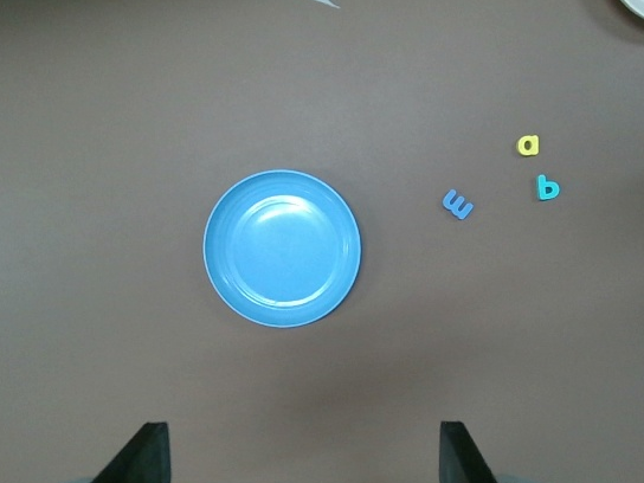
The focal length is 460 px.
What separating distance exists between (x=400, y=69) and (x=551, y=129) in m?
0.204

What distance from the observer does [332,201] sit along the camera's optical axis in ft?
1.893

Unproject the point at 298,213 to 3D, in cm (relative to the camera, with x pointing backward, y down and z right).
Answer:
(-58.9, -3.5, -2.9)

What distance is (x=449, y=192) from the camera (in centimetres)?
58.3

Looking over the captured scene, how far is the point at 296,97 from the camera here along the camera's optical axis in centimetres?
58.7

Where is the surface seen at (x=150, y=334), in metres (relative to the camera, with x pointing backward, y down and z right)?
(-0.617, 0.125, -0.229)

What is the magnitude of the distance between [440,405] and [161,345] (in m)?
0.383

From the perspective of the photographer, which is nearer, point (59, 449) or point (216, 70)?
point (216, 70)

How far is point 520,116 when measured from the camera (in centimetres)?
57.3

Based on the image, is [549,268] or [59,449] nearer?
[549,268]

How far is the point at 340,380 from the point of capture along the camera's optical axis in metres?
0.606

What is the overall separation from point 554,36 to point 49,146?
65.8 cm

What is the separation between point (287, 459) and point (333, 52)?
1.772ft

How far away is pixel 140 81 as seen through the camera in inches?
23.50

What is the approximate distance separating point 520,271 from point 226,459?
469 millimetres

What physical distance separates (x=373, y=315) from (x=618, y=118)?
15.60 inches

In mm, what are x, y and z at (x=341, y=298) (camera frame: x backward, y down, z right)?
(-576, 73, 25)

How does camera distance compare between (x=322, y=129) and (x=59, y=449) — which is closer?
(x=322, y=129)

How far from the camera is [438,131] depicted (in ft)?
1.903

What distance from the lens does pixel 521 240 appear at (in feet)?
1.911

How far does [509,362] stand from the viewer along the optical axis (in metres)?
0.592
